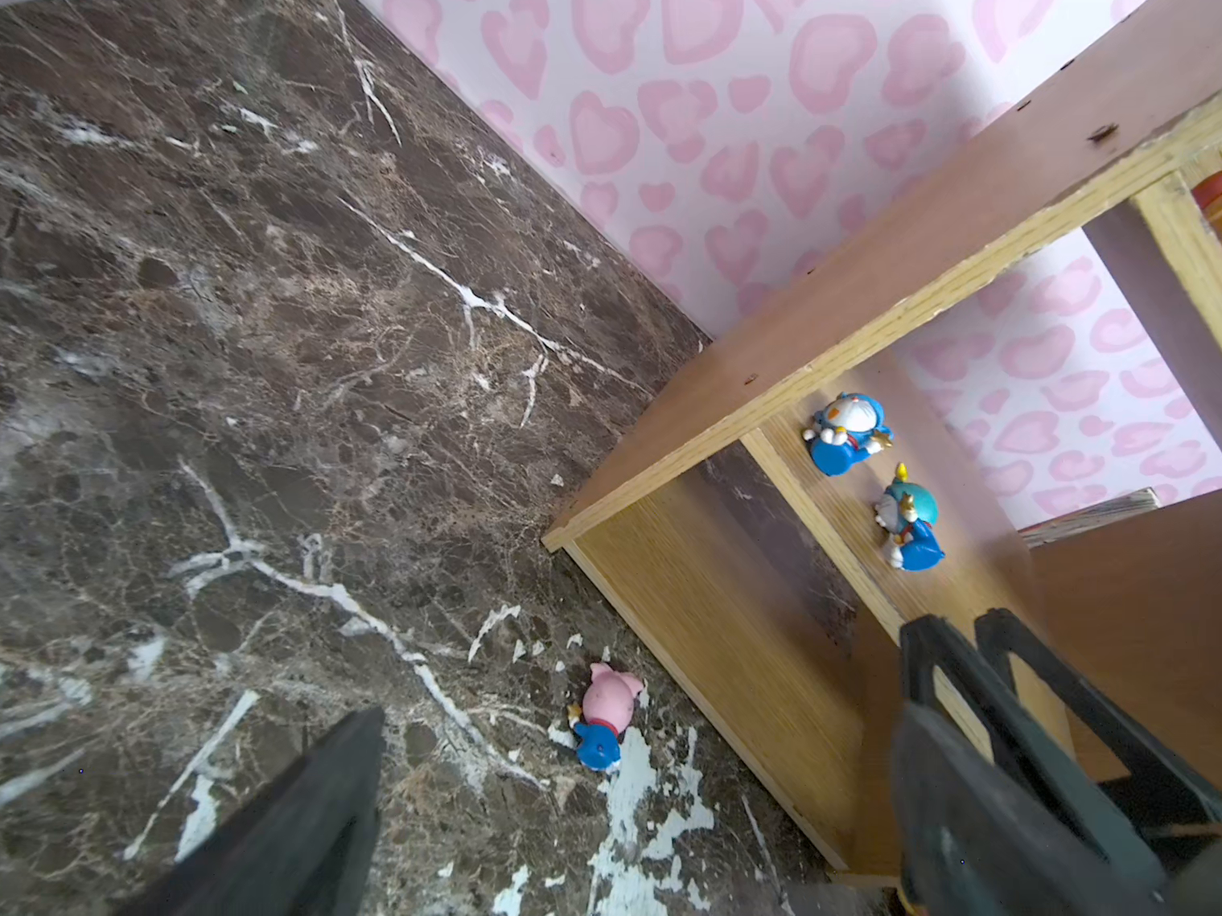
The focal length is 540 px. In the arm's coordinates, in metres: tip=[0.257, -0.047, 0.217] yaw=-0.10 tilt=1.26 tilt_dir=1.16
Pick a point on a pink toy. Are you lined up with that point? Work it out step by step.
Pink toy: pixel (613, 692)
Going straight down, the gripper lands at: (283, 820)
Offset right in the picture ≈ 0.141 m
Offset up in the picture ≈ 0.062 m
Picture right, in the arm's axes = (cos(yaw), sin(yaw)) = (cos(-0.10), sin(-0.10)) = (0.995, -0.100)
Picture up, in the arm's axes = (-sin(yaw), cos(yaw)) = (0.100, 0.995)
Move = offset right · picture right + offset up · picture up = 0.141 · (0.995, -0.100) + 0.062 · (0.100, 0.995) = (0.146, 0.048) m
Goal = tip + move = (0.257, -0.047) + (0.146, 0.048) = (0.403, 0.001) m
Length of the move = √(0.146² + 0.048²) = 0.154 m
Lined up (within 0.02 m)? 0.154 ≥ 0.02, so no
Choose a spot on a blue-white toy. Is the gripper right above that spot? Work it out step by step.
Blue-white toy: pixel (849, 435)
Going straight down, the gripper lands at: (283, 820)
Offset right in the picture ≈ 0.145 m
Offset up in the picture ≈ 0.143 m
Picture right, in the arm's axes = (cos(yaw), sin(yaw)) = (cos(-0.10), sin(-0.10)) = (0.995, -0.100)
Picture up, in the arm's axes = (-sin(yaw), cos(yaw)) = (0.100, 0.995)
Move = offset right · picture right + offset up · picture up = 0.145 · (0.995, -0.100) + 0.143 · (0.100, 0.995) = (0.159, 0.128) m
Goal = tip + move = (0.257, -0.047) + (0.159, 0.128) = (0.416, 0.081) m
Length of the move = √(0.159² + 0.128²) = 0.204 m
Lined up (within 0.02 m)? 0.204 ≥ 0.02, so no
